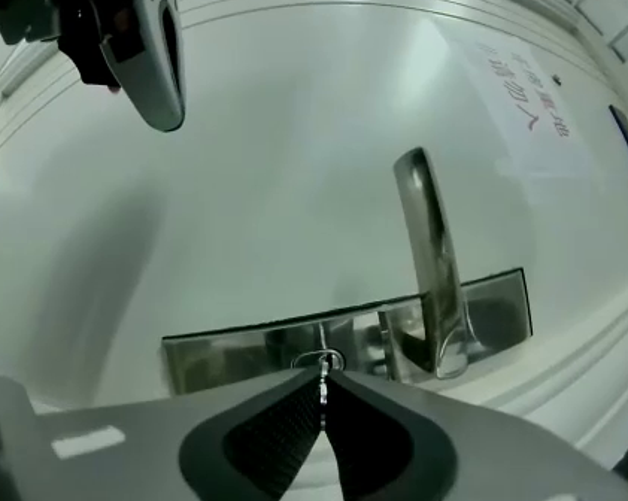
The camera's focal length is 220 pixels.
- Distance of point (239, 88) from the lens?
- 212 millimeters.
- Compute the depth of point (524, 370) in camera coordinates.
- 133 millimeters.
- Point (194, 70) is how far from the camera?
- 221 millimeters.
